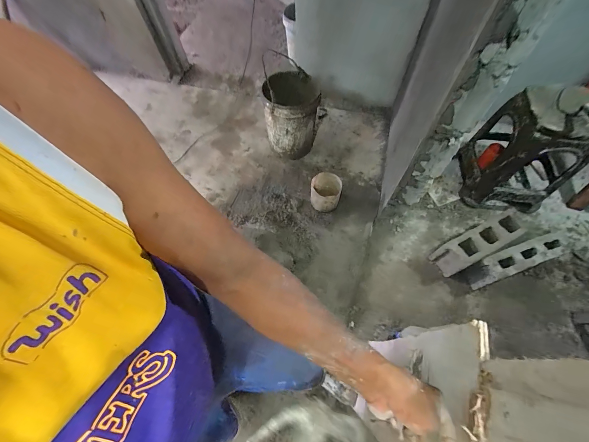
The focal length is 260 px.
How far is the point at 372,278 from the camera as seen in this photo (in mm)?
1331

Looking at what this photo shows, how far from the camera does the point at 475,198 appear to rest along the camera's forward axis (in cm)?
151.2

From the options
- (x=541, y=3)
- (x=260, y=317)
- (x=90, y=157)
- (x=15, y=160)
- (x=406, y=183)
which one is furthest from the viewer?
(x=406, y=183)

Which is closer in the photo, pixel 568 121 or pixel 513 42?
pixel 513 42

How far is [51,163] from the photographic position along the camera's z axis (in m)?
0.152

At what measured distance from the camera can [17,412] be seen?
16.0cm

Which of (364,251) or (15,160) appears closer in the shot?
(15,160)

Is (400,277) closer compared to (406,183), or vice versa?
(406,183)

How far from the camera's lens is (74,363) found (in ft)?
0.581

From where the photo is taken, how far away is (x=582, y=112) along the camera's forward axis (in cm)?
109.1

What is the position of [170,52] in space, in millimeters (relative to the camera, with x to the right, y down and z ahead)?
(-927, -1259, 1963)

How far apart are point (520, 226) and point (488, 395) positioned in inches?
50.40

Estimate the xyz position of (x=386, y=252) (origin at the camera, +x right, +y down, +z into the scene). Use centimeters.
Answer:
(48.5, 16.8, 138.3)

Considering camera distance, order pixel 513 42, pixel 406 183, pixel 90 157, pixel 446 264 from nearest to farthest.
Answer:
pixel 90 157
pixel 513 42
pixel 406 183
pixel 446 264

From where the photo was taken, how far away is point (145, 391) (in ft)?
0.824

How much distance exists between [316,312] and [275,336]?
6.4 centimetres

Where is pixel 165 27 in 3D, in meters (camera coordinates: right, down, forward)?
(-0.874, -1.308, 1.773)

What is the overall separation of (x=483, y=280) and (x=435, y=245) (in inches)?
10.69

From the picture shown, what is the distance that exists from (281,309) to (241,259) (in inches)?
3.11

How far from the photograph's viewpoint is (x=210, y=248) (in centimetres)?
27.7

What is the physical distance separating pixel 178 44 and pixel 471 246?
7.935 ft

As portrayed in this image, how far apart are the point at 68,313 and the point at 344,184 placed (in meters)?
1.616

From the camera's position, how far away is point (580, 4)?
552 millimetres
